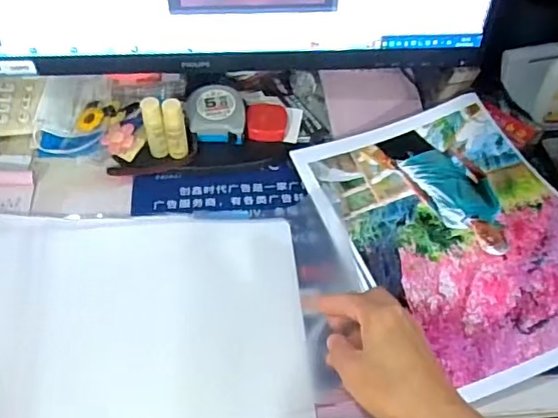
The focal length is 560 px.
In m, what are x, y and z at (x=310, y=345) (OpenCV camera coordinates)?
(0.027, 0.118, 0.484)

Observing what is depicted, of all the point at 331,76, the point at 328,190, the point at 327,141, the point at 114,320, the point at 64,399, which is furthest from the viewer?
the point at 331,76

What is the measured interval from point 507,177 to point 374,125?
16.0cm

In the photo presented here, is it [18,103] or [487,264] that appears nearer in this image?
[487,264]

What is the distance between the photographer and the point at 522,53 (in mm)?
668

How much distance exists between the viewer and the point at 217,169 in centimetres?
62.6

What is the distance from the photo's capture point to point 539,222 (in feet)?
1.782

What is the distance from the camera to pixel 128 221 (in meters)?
0.562

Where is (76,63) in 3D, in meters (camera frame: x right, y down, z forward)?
(-0.221, -0.159, 0.602)

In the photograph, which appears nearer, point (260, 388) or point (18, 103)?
point (260, 388)

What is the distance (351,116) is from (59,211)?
35.1cm

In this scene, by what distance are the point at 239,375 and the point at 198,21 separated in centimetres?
35.2

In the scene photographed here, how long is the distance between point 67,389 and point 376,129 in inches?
16.78

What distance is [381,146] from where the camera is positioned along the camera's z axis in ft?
2.051

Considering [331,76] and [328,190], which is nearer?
[328,190]

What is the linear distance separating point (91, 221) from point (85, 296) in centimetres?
8.6

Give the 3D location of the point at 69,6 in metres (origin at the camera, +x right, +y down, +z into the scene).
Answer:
(-0.210, -0.204, 0.554)

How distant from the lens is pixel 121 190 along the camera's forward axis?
0.608 m

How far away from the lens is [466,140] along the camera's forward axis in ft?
2.033

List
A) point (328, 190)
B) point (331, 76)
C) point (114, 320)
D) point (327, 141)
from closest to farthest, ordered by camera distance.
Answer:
point (114, 320) → point (328, 190) → point (327, 141) → point (331, 76)

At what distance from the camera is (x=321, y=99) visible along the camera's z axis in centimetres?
69.1

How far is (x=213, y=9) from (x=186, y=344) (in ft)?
1.065

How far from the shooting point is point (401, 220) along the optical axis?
0.557m
